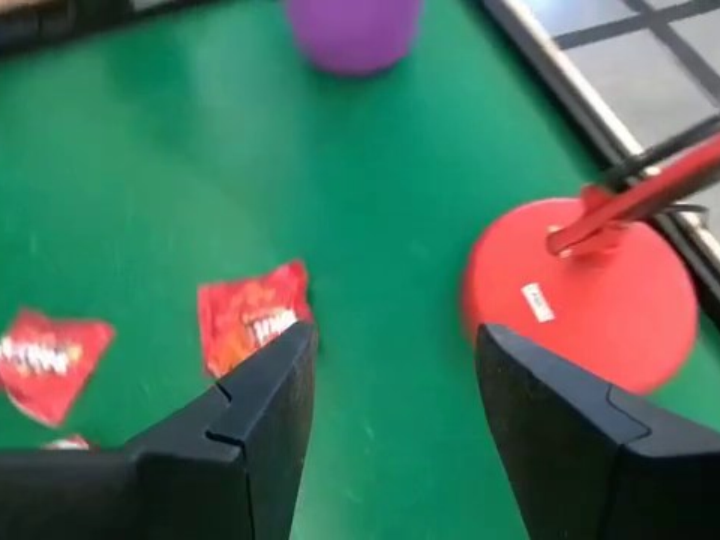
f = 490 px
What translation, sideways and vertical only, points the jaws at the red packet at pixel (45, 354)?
Left 230 mm, down 118 mm

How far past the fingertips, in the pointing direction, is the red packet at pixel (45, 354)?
197 mm

